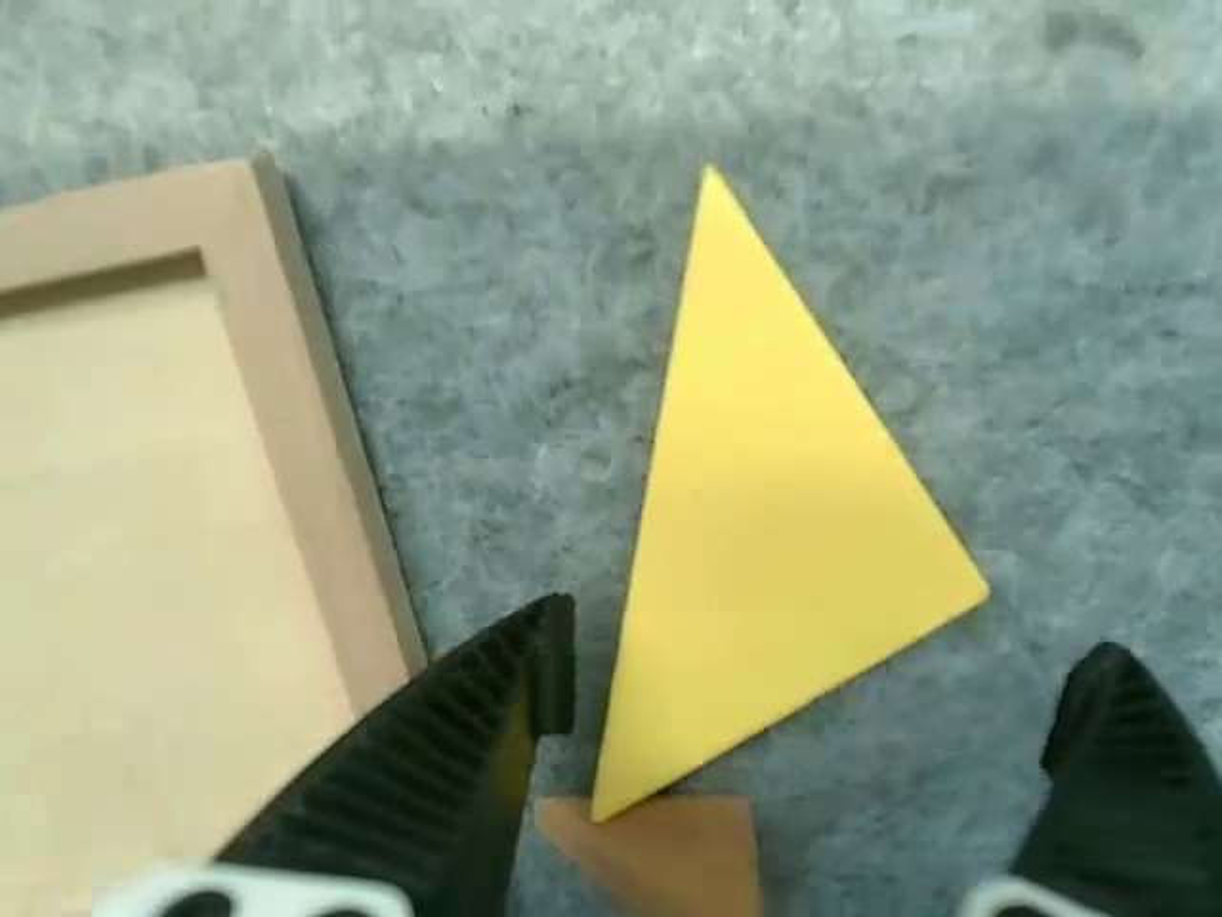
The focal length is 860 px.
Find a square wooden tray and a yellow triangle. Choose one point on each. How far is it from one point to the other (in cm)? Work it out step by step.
Square wooden tray: at (205, 612), depth ~ 13.1 cm
Yellow triangle: at (799, 554), depth ~ 11.9 cm
Offset across the image ~ 8.8 cm
Depth offset = 13.1 - 11.9 = 1.2 cm
Total distance = sqrt(offset across the image**2 + depth offset**2) = sqrt(8.8**2 + 1.2**2) = 8.9 cm
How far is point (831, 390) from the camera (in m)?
0.113
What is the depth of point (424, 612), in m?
0.132
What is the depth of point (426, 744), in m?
0.092
